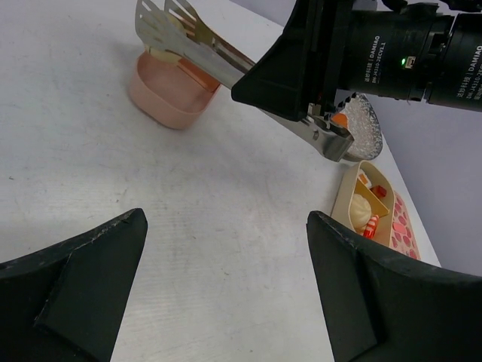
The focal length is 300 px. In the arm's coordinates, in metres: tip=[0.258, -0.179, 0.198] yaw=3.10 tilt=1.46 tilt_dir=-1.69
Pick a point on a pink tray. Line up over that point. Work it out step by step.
Pink tray: at (169, 93)
Going straight down, the gripper lands at: (120, 286)
Error right in the picture ≈ 0.011 m
Error up in the picture ≈ 0.260 m
Picture right, in the arm's axes = (cos(yaw), sin(yaw)) = (cos(3.10), sin(3.10)) = (-0.999, 0.042)
Picture up, in the arm's axes = (-sin(yaw), cos(yaw)) = (-0.042, -0.999)
Move = error right · picture right + error up · picture up = 0.011 · (-0.999, 0.042) + 0.260 · (-0.042, -0.999) = (-0.022, -0.259) m
New position = tip + move = (0.258, -0.179) + (-0.022, -0.259) = (0.236, -0.438) m
Length of the move = √((-0.022)² + (-0.259)²) = 0.260 m
Already lined up (within 0.02 m)? 0.260 ≥ 0.02, so no
